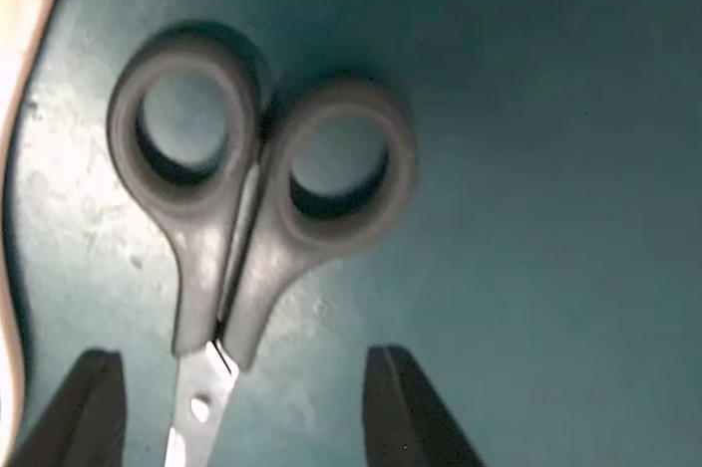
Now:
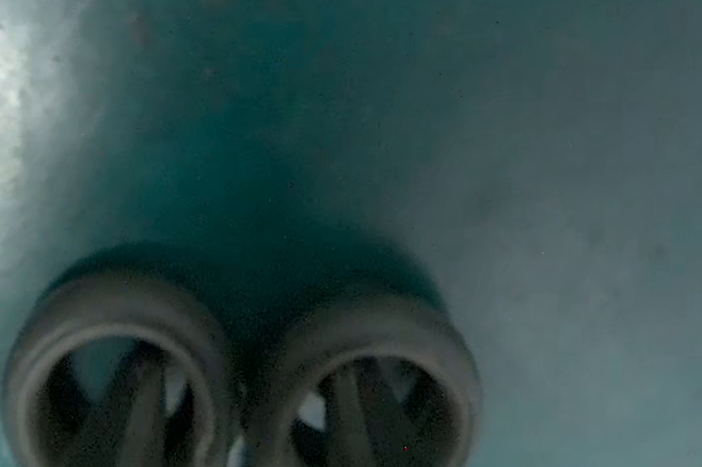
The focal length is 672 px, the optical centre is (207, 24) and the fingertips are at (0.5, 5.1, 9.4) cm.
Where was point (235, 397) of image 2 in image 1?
[253, 132]
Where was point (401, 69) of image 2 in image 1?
out of view
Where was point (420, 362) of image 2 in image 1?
[378, 115]
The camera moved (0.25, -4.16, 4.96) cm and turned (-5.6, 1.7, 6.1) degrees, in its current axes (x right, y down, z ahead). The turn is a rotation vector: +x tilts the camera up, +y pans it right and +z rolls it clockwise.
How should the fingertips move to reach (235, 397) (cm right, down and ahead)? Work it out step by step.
In image 1: (253, 132)
Lens distortion: small
Without the rotation = (253, 132) rotated by (5.6, -1.7, -6.1) degrees = (240, 61)
Shift in y = 61 - 397 = -336 px
Pixels from centre = 61 - 24 = 37 px
Depth = (focal length × move down - pixels from centre × move ahead) / shift = (672 × (-4.16) - 37 × 4.96) / (-336) = (-2795.52 - 183.52) / (-336) = -2979.04 / (-336) = 8.9 cm
Right of the camera ≈ 0.4 cm
Down from the camera ≈ 4.6 cm
From the fingertips = (right, down, depth) - fingertips = (0.4, 4.6, 8.9) - (0.5, 5.1, 9.4) = (-0.1, -0.5, -0.5) cm
Between the fingers? yes
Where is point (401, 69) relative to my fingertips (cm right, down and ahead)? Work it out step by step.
In image 1: out of view, so can't triangulate
Depth by eye ≈ 8.8 cm
Right of the camera = (x - centre x) × depth / focal length = (401 - 207) × 8.8 / 672 = 2.5 cm
Down from the camera = (y - centre y) × depth / focal length = (69 - 24) × 8.8 / 672 = 0.6 cm
From the fingertips = (right, down, depth) - fingertips = (2.5, 0.6, 8.8) - (0.5, 5.1, 9.4) = (2.0, -4.5, -0.6) cm
Between the fingers? no
